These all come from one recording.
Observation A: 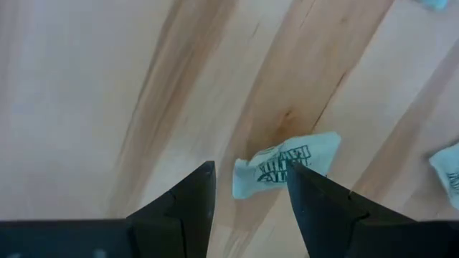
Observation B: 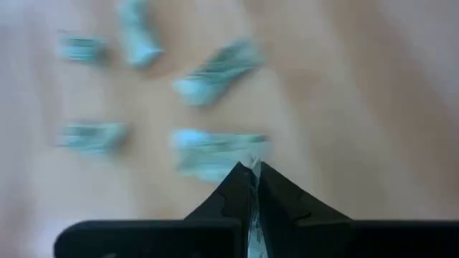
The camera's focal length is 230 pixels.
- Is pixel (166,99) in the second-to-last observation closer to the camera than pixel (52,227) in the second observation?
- yes
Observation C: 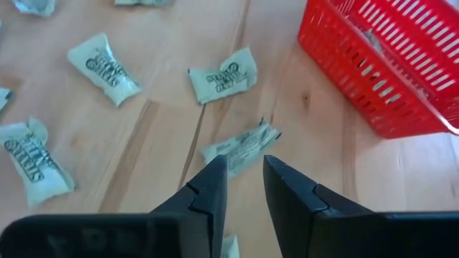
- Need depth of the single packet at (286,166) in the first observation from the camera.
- 0.113 m
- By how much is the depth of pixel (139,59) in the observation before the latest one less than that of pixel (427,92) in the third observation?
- 0.052 m
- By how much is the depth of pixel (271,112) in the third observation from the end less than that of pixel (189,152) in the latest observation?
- 0.060 m
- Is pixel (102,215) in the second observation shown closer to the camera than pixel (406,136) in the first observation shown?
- no
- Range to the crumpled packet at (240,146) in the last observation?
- 0.171 m
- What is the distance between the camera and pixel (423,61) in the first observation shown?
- 0.113 m
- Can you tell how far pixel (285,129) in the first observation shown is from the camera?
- 0.115 m
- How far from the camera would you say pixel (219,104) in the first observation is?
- 0.104 m
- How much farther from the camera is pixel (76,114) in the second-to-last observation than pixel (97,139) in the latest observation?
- 0.033 m
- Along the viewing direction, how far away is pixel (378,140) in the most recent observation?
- 0.201 m
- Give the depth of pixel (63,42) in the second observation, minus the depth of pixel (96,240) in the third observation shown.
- 0.178 m
